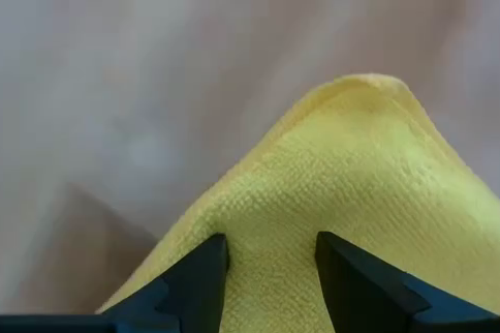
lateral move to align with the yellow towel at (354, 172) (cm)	right 2.6
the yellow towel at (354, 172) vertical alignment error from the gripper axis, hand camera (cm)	up 2.5
